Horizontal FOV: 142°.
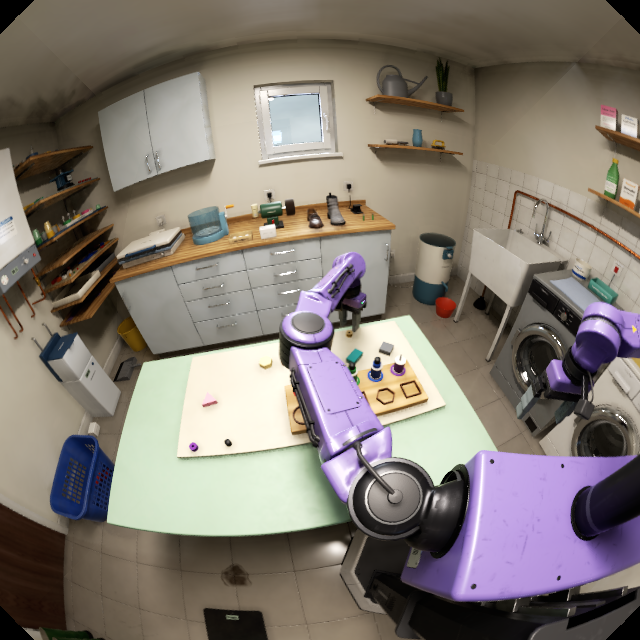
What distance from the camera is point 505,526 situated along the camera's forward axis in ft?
0.47

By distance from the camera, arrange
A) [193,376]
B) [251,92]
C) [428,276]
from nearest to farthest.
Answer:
[193,376] → [251,92] → [428,276]

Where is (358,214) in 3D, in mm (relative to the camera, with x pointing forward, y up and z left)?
(1831, 798, -291)

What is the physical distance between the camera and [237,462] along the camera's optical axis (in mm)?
551

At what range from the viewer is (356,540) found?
0.78 metres

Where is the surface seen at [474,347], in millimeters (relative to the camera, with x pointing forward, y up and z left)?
(1833, -223, -1254)

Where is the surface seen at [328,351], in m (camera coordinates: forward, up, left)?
(0.401, -0.049, -0.013)

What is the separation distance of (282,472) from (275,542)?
0.83 meters

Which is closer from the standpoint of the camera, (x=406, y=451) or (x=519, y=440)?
(x=406, y=451)

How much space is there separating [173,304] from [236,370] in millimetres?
1202

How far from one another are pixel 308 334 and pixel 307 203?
6.077 ft

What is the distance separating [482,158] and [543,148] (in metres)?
0.73

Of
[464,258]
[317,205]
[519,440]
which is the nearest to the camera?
[519,440]

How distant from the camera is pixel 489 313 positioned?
2.15 m

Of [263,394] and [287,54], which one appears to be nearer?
[263,394]

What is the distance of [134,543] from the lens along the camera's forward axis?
78.9cm

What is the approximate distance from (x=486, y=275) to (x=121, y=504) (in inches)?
86.90

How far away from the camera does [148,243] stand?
1454 millimetres

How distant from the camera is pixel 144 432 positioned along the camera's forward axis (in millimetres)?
603

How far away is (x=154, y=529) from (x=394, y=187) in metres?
2.55

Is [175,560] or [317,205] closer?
[175,560]

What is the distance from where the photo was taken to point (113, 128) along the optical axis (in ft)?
3.37

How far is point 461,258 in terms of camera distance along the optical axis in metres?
2.56
